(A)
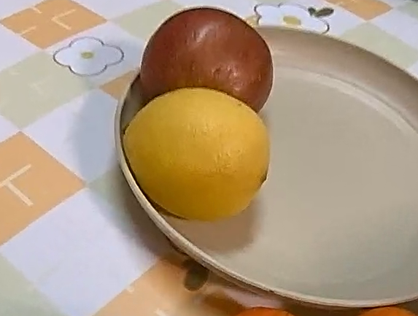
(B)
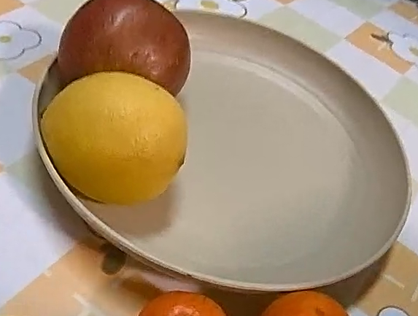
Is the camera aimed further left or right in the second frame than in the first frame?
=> right
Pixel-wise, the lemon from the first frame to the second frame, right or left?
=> left
